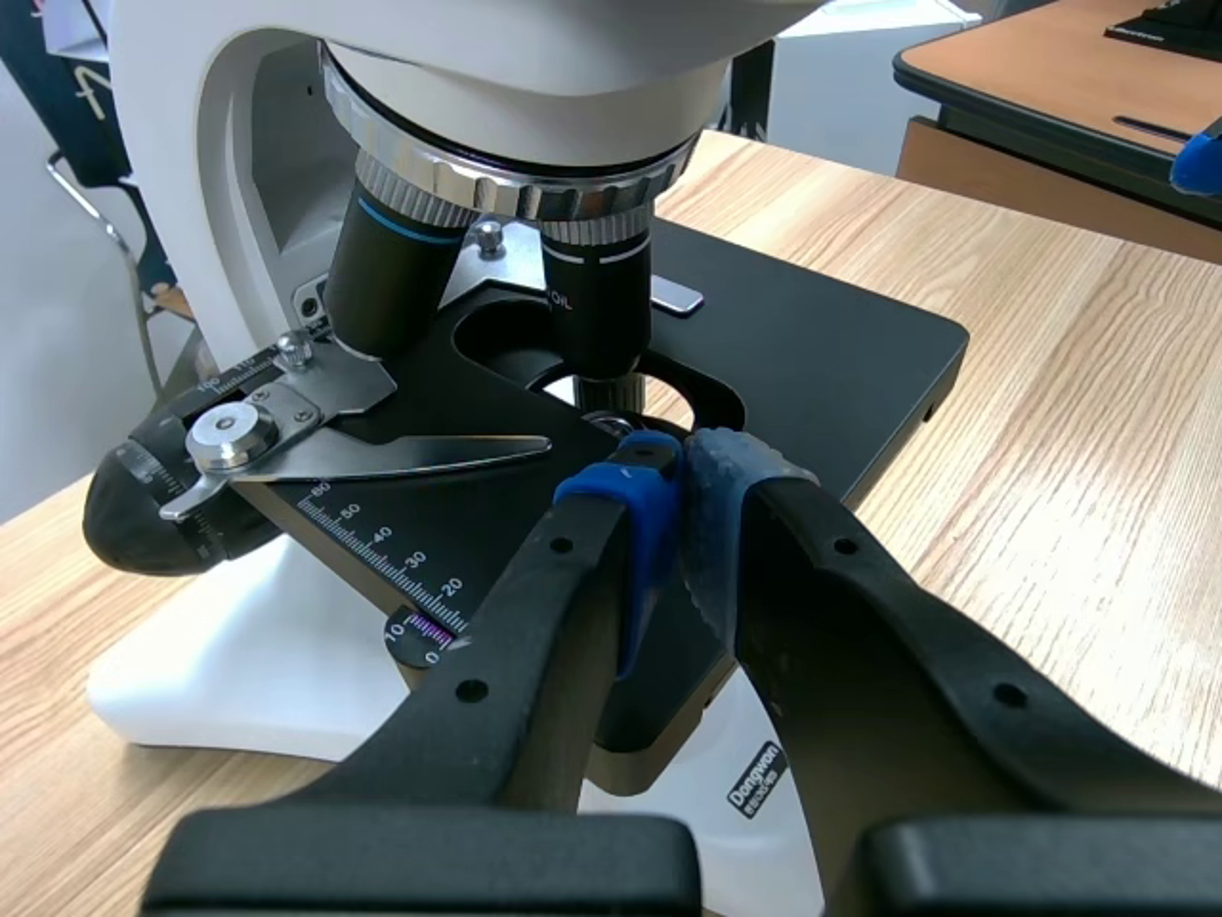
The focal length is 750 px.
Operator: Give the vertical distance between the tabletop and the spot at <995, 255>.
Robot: about 0 millimetres
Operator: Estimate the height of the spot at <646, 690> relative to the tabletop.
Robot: about 181 millimetres
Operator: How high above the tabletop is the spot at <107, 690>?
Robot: about 44 millimetres
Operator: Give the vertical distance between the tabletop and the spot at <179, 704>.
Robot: about 42 millimetres
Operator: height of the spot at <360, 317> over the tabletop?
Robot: about 201 millimetres
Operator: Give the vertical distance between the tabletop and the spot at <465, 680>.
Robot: about 229 millimetres
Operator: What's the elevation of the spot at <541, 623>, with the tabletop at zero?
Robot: about 226 millimetres
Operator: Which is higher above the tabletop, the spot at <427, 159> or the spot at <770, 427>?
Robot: the spot at <427, 159>
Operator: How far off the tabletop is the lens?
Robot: about 294 millimetres
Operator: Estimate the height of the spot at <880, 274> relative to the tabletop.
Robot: about 0 millimetres
